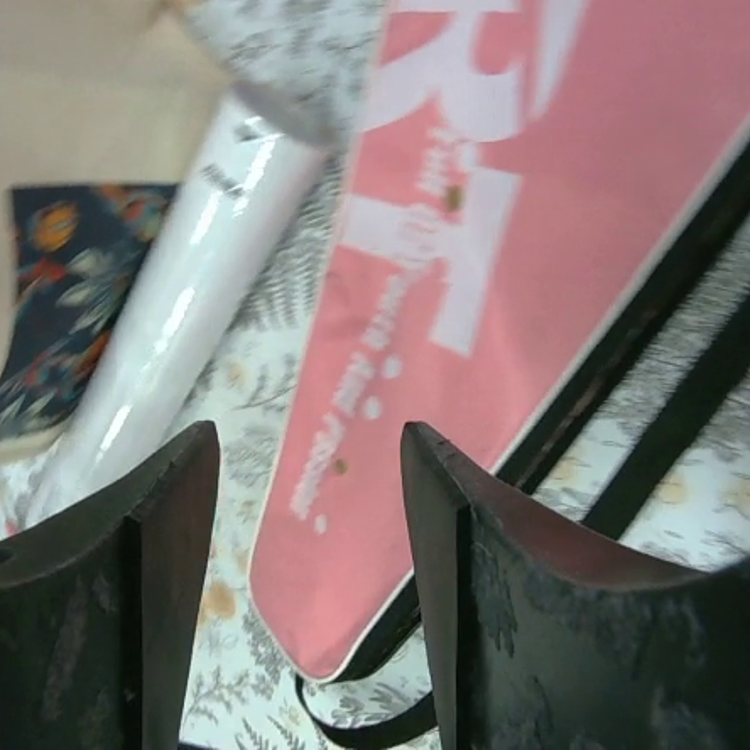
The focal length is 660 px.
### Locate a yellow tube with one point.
no yellow tube visible

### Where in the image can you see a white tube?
(190, 277)

